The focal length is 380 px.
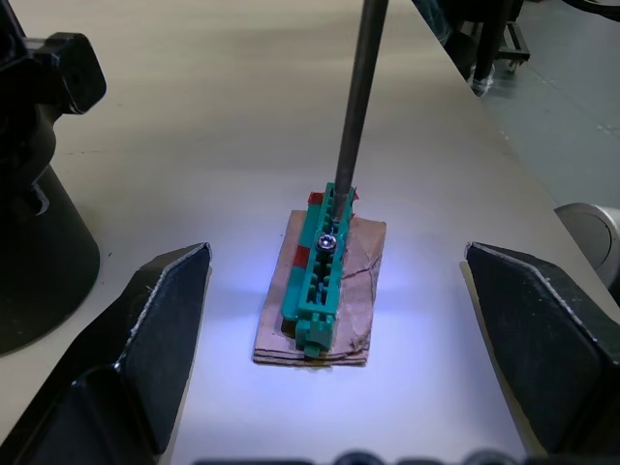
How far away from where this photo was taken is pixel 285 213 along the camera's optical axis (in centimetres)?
12.2

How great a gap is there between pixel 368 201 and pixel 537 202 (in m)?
0.06

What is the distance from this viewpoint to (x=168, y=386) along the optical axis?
0.07 meters

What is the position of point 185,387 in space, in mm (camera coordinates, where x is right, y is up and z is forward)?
(-27, -34, 82)

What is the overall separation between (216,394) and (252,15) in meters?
0.26

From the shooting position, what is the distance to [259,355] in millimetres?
87

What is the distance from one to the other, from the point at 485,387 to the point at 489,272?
2.6 centimetres

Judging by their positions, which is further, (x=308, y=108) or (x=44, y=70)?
(x=308, y=108)

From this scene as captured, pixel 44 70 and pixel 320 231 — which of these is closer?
pixel 44 70

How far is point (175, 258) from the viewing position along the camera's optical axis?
87 mm

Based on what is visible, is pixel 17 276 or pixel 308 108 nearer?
pixel 17 276

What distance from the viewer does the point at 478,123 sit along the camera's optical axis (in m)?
0.16

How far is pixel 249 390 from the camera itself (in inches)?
3.28

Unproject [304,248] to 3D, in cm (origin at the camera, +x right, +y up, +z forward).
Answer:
(-0.1, -0.5, 9.7)

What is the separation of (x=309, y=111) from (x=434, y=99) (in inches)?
2.31

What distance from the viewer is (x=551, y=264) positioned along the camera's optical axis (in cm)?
7.6

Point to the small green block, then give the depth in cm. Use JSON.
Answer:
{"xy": [323, 280], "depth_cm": 9.0}

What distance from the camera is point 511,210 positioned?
121mm
